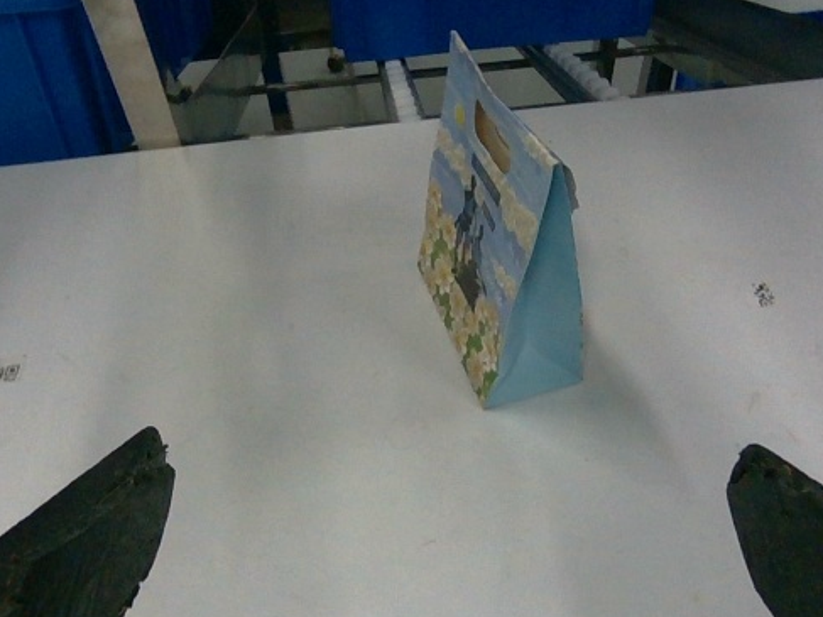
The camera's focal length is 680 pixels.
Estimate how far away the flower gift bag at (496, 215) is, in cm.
34.3
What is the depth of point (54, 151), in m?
0.641
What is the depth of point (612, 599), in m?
0.285
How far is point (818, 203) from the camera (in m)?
0.463
